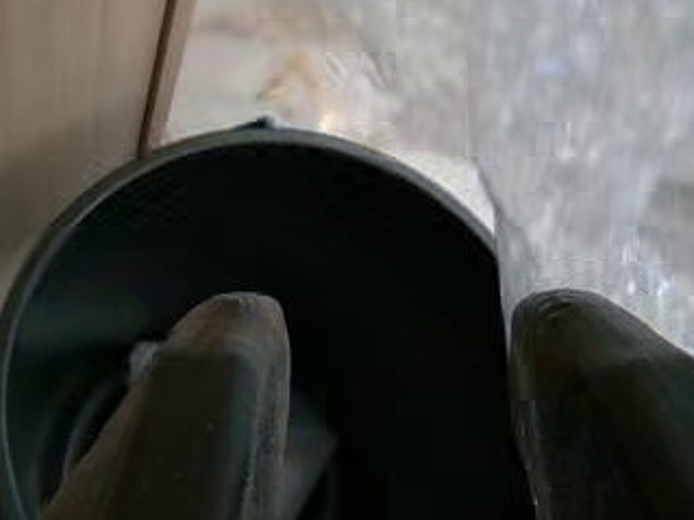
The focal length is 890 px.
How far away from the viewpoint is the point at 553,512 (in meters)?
0.09

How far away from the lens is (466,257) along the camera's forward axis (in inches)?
19.35

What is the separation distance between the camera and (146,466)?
0.06 m

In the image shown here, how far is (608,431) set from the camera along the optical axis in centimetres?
6.9

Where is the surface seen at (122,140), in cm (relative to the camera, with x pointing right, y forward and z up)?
(-14.9, 58.0, 8.0)

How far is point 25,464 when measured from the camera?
0.42 metres

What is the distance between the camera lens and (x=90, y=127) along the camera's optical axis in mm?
528

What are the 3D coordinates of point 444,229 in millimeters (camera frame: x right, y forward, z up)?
(55, 492, 17)

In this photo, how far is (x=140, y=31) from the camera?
1.543 feet

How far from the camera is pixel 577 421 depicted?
0.08 m

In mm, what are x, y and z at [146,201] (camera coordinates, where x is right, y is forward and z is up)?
(-105, 458, 31)

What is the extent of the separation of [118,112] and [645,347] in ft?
1.64

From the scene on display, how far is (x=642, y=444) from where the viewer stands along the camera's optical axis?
66 millimetres
